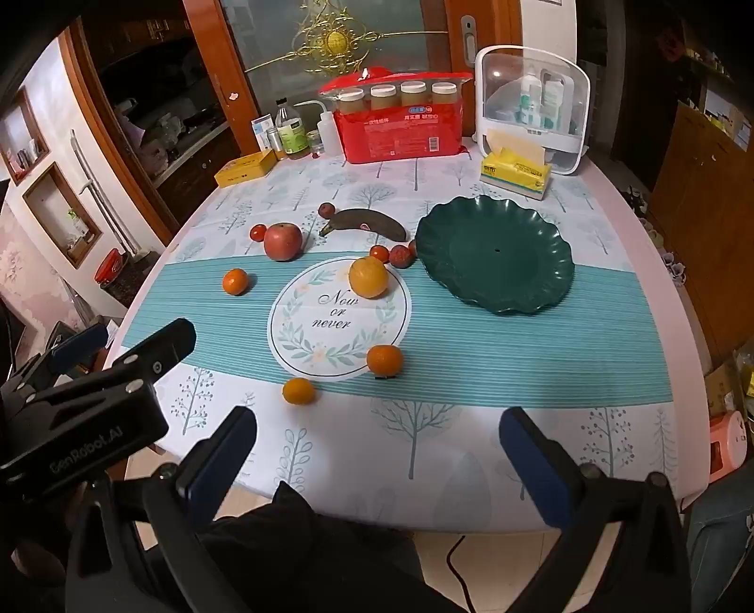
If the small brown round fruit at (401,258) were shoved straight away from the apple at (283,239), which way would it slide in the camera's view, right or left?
right
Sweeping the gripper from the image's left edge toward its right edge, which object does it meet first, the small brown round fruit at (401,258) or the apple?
the apple
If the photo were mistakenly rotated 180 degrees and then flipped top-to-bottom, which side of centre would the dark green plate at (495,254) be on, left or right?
left
